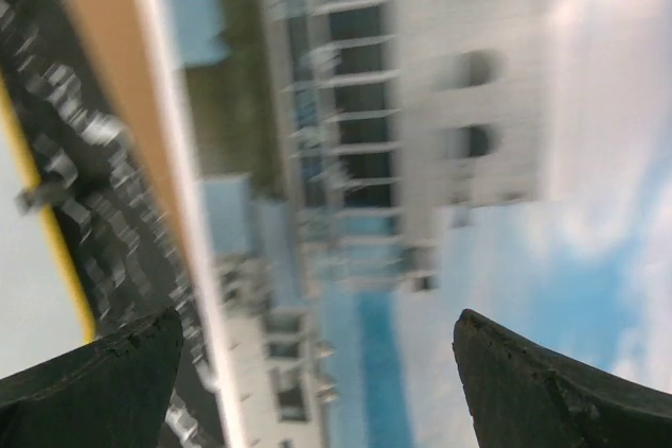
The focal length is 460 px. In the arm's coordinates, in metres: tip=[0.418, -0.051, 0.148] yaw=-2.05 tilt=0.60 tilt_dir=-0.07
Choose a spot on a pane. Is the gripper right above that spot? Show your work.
Pane: pixel (355, 23)
Spot straight below the gripper: (377, 222)
Offset right in the picture ≈ -0.015 m
Offset up in the picture ≈ 0.103 m
Picture right, in the arm's axes = (cos(yaw), sin(yaw)) = (cos(-2.05), sin(-2.05)) = (-0.461, -0.887)
Picture up, in the arm's axes = (-sin(yaw), cos(yaw)) = (0.887, -0.461)
Move = offset right × picture right + offset up × picture up = -0.015 × (-0.461, -0.887) + 0.103 × (0.887, -0.461) = (0.098, -0.034) m
Goal = tip + move = (0.418, -0.051) + (0.098, -0.034) = (0.516, -0.085) m
Distance to move = √(0.098² + (-0.034)²) = 0.104 m
Lined up (within 0.02 m)? 0.104 ≥ 0.02, so no
